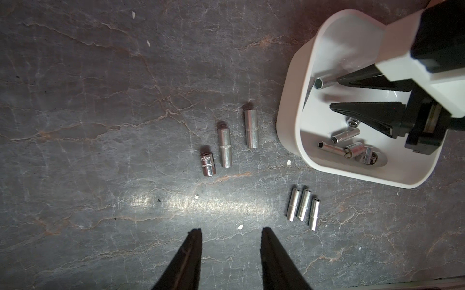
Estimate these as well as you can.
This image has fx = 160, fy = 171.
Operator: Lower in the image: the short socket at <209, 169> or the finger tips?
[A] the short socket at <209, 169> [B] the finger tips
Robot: B
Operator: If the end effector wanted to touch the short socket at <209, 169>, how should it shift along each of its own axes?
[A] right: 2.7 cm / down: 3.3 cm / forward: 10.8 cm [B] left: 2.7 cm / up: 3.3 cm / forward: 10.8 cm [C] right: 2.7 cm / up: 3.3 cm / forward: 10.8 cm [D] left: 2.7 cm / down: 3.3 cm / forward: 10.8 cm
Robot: D
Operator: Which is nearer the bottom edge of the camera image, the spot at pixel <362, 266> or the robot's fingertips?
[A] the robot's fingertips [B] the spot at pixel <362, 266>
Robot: B
